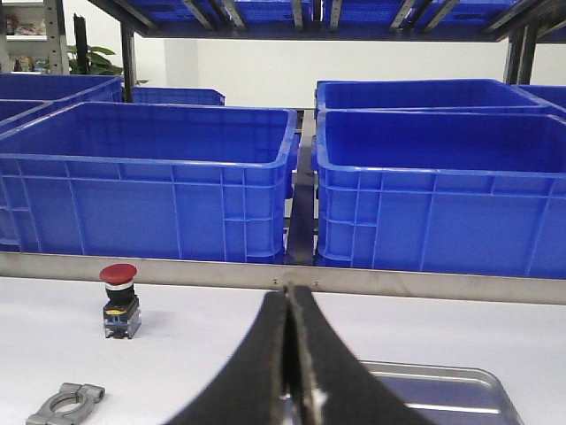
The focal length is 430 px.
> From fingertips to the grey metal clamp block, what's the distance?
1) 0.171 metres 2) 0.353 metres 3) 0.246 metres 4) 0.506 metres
2
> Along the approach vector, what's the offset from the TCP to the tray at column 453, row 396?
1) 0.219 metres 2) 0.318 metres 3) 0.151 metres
1
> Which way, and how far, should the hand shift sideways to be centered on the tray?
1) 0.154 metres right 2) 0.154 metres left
1
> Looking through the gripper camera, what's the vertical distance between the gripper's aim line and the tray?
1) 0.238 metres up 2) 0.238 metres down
2
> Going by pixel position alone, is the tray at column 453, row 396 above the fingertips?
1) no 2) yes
1
